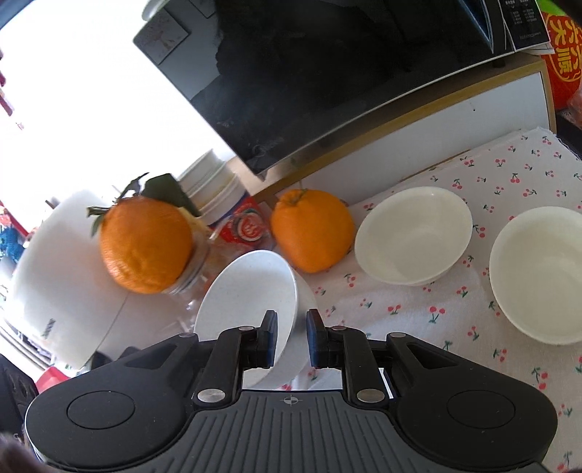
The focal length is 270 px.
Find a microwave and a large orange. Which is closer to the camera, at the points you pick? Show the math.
Microwave: at (275, 74), depth ≈ 23.9 cm
Large orange: at (312, 225), depth ≈ 28.0 cm
Depths: 23.9 < 28.0
Answer: microwave
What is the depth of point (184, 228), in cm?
25.1
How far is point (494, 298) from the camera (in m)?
0.178
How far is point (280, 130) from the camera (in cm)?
28.1
